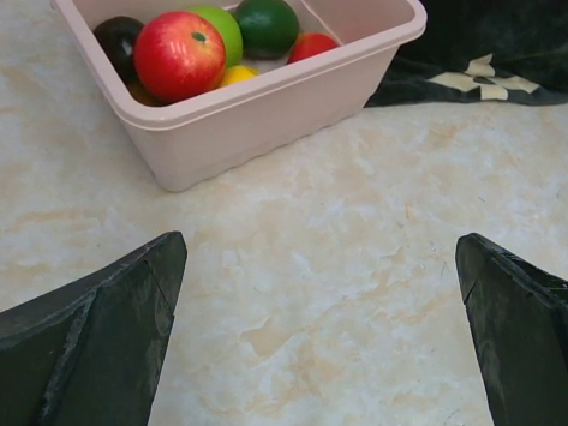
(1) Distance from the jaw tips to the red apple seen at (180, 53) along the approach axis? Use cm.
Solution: Still 25.6 centimeters.
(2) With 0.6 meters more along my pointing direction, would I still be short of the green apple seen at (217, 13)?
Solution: no
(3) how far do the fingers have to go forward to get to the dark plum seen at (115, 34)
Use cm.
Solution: The dark plum seen at (115, 34): 30.3 centimeters.
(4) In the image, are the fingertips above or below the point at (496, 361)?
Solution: The fingertips appear above the point at (496, 361) in the image.
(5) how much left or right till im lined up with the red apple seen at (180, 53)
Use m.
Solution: About 0.119 meters to the left.
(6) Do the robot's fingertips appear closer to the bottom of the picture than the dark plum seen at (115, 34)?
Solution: Yes.
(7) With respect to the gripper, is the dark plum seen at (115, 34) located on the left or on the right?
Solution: Left, judging by the image.
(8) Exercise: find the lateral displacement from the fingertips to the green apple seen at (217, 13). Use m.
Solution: My estimate is 0.107 meters to the left.
